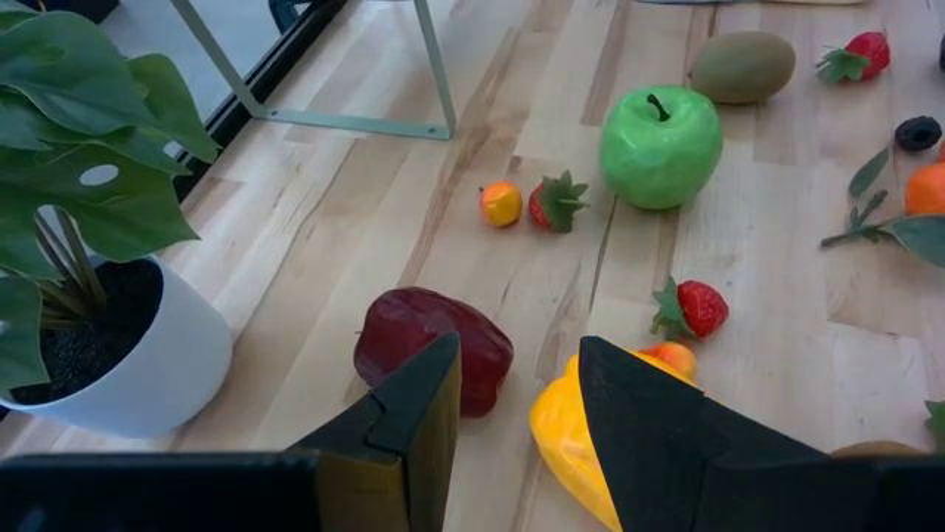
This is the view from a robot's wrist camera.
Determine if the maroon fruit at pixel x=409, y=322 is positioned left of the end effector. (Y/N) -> Y.
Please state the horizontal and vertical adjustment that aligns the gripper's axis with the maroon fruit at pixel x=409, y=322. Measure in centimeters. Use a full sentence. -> The sideways and vertical offset from the gripper's axis to the maroon fruit at pixel x=409, y=322 is 4.5 cm left and 5.3 cm down.
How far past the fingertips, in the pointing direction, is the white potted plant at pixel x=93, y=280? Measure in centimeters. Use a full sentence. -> The approach depth from the fingertips to the white potted plant at pixel x=93, y=280 is about 12.4 cm.
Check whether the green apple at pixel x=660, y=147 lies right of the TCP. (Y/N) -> Y.
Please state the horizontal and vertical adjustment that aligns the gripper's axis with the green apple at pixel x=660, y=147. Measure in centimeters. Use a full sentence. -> To line the gripper up with the green apple at pixel x=660, y=147 in its own frame, it should move 9.8 cm right and 2.8 cm up.
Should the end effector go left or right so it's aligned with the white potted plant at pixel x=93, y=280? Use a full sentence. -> The white potted plant at pixel x=93, y=280 is positioned to the gripper's left.
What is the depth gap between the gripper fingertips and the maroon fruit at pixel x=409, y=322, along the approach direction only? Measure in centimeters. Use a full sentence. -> The maroon fruit at pixel x=409, y=322 lies ahead of the gripper tips, along the gripper axis, by 12.3 cm.
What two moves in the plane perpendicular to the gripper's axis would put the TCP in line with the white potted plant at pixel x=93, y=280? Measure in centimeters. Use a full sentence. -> To center the white potted plant at pixel x=93, y=280 on the tool axis, the gripper moves 20.3 cm left and 3.0 cm down.
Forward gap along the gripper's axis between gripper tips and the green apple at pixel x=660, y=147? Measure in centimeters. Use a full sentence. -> The green apple at pixel x=660, y=147 lies ahead of the gripper tips, along the gripper axis, by 19.3 cm.
